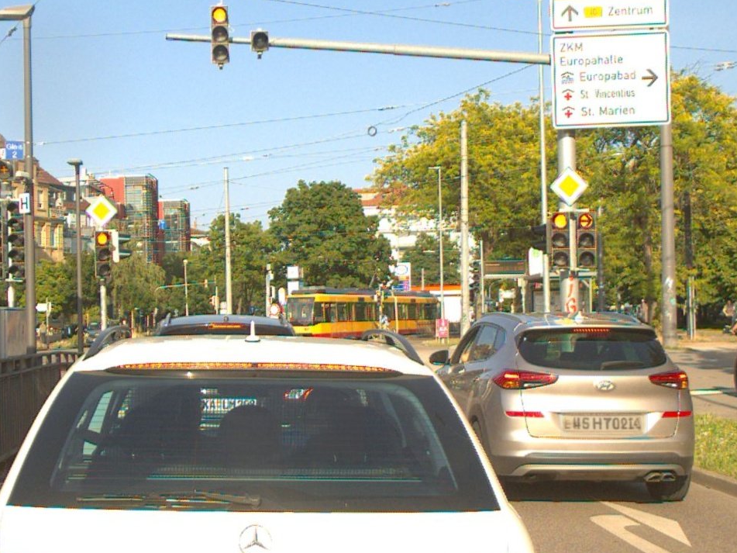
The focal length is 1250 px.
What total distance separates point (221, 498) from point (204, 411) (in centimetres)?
30

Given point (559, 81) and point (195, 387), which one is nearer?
point (195, 387)

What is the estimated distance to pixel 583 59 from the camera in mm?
19499

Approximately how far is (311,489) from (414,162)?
222ft

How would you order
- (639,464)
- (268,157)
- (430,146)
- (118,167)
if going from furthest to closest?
(430,146) → (268,157) → (118,167) → (639,464)

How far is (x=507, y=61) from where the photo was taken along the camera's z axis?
19693 millimetres

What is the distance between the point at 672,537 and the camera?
953 centimetres

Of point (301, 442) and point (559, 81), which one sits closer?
point (301, 442)

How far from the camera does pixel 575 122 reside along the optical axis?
19506 mm

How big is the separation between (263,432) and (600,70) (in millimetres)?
16908

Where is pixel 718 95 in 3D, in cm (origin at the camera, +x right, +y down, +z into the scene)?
(1386, -683, 5152)

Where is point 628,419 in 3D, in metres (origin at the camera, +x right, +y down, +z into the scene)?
(2.18, 1.15, 10.75)

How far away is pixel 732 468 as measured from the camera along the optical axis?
41.3 ft

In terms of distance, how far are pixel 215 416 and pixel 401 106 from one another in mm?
27650

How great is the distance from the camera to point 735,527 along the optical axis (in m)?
10.0

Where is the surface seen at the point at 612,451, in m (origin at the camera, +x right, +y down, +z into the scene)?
(2.02, 1.39, 10.58)

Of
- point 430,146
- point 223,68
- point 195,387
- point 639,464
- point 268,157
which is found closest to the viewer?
point 195,387

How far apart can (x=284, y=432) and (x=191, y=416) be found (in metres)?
0.32

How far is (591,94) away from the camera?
767 inches

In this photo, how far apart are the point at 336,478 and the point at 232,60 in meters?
16.2

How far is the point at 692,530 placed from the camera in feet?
32.2

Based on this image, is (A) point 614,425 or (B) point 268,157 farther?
(B) point 268,157

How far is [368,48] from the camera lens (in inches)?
765
